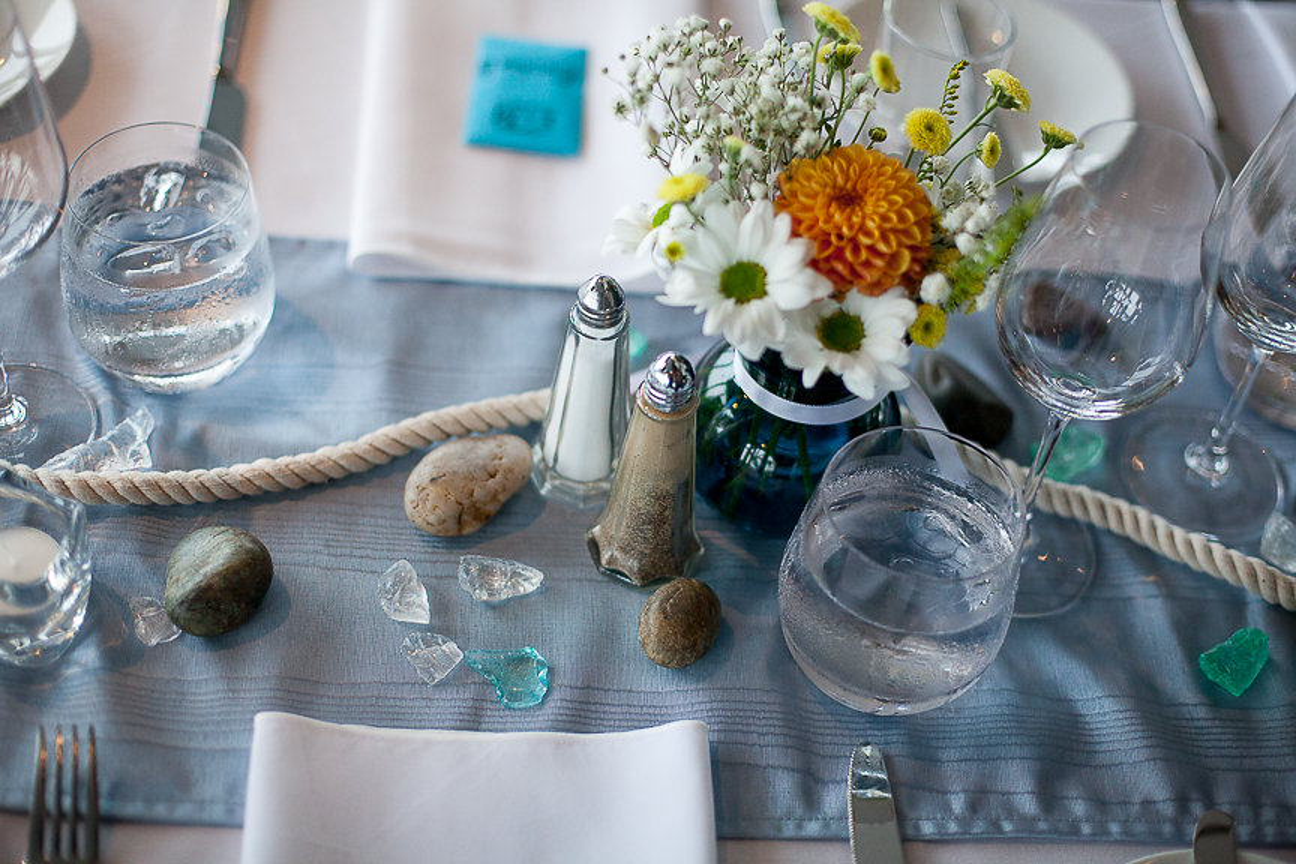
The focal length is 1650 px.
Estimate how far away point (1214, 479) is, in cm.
74.7
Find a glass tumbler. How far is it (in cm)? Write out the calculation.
Position in the image: (902, 570)
Edge pixels: (857, 708), (947, 432)
Size in the image = √((947 − 857)² + (708 − 432)²) = 290 px
True size ≈ 10.8 cm
Distance = focal length × true size / size in the image = 1650 × 10.8 / 290 = 61.4 cm
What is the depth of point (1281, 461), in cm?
75.4
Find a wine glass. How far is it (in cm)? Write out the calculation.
Position in the image: (1106, 309)
Edge pixels: (1029, 615), (1151, 125)
Size in the image = √((1151 − 1029)² + (615 − 125)²) = 505 px
True size ≈ 19.4 cm
Distance = focal length × true size / size in the image = 1650 × 19.4 / 505 = 63.4 cm
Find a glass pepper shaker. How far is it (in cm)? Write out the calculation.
Position in the image: (654, 483)
Edge pixels: (636, 582), (675, 354)
Size in the image = √((675 − 636)² + (582 − 354)²) = 231 px
True size ≈ 9.2 cm
Distance = focal length × true size / size in the image = 1650 × 9.2 / 231 = 65.7 cm
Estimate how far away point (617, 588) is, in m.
0.677
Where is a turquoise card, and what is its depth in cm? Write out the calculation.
Position in the image: (527, 96)
Edge pixels: (473, 77), (579, 117)
Size in the image = √((579 − 473)² + (117 − 77)²) = 113 px
True size ≈ 5.8 cm
Distance = focal length × true size / size in the image = 1650 × 5.8 / 113 = 84.7 cm
